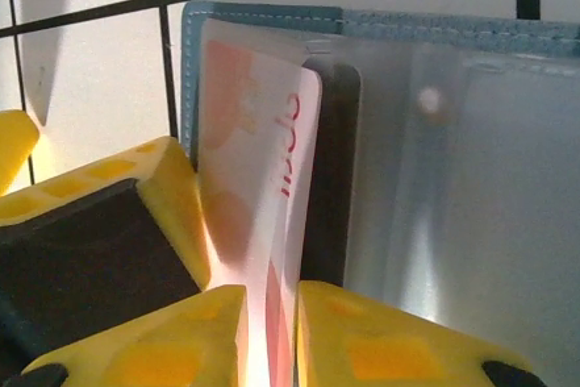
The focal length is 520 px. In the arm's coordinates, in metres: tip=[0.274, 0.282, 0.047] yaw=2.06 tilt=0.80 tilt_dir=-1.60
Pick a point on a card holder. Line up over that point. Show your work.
Card holder: pixel (457, 194)
Where the gripper would land: (366, 258)
Gap right in the picture ≈ 0.021 m
Gap up in the picture ≈ 0.017 m
Picture right, in the arm's axes = (cos(yaw), sin(yaw)) = (cos(2.06), sin(2.06)) = (-0.470, 0.883)
Picture up, in the arm's axes = (-sin(yaw), cos(yaw)) = (-0.883, -0.470)
Move = gap right × picture right + gap up × picture up = 0.021 × (-0.470, 0.883) + 0.017 × (-0.883, -0.470) = (-0.025, 0.011) m
Goal = tip + move = (0.274, 0.282) + (-0.025, 0.011) = (0.249, 0.293) m
Length of the move = √((-0.025)² + 0.011²) = 0.027 m
Already lined up (within 0.02 m)? 0.027 ≥ 0.02, so no
